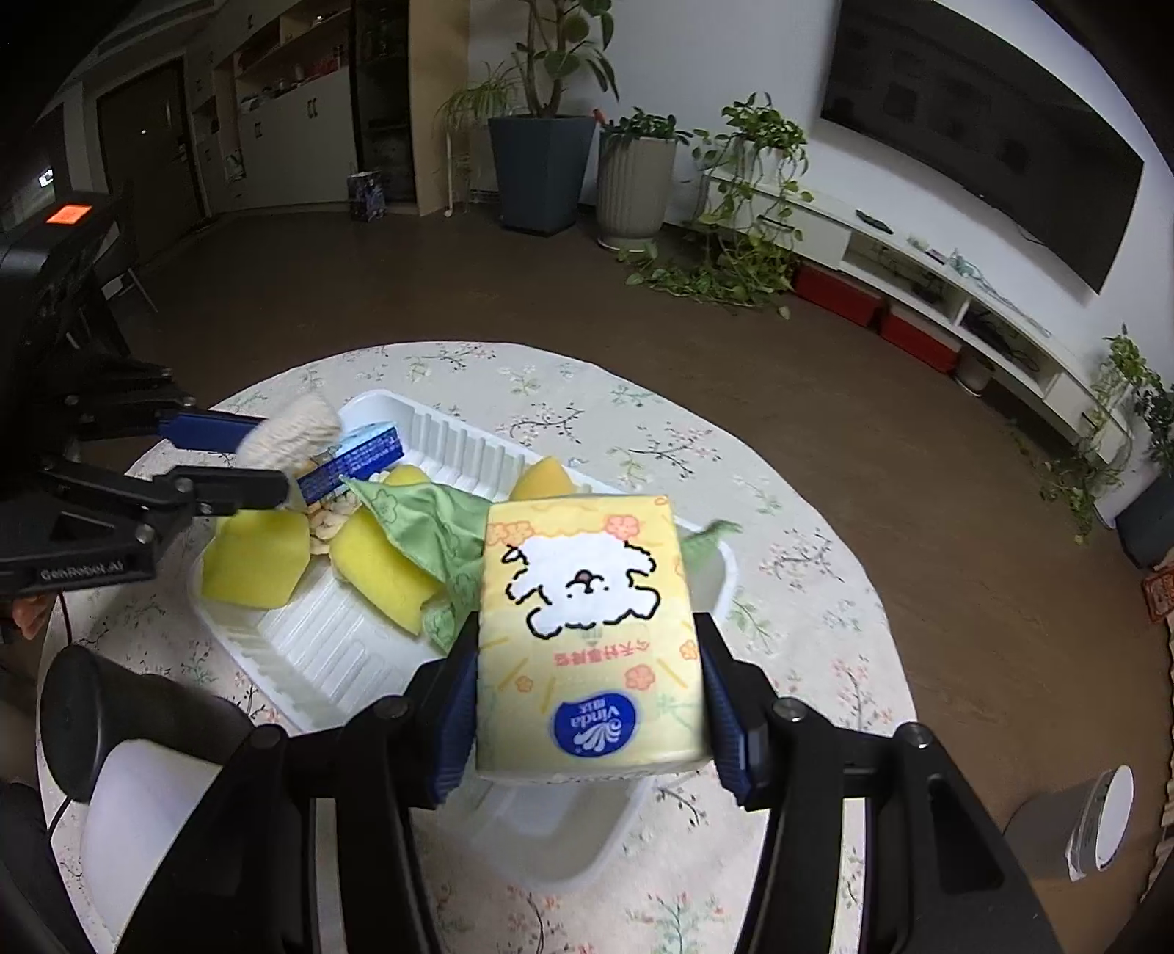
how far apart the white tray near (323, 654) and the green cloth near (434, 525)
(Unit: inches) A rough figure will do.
4 in

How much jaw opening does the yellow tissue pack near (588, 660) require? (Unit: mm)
50 mm

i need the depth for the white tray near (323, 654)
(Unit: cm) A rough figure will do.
21 cm

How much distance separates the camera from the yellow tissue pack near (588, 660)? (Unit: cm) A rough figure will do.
10 cm

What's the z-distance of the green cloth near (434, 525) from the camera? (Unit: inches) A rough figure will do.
7 in

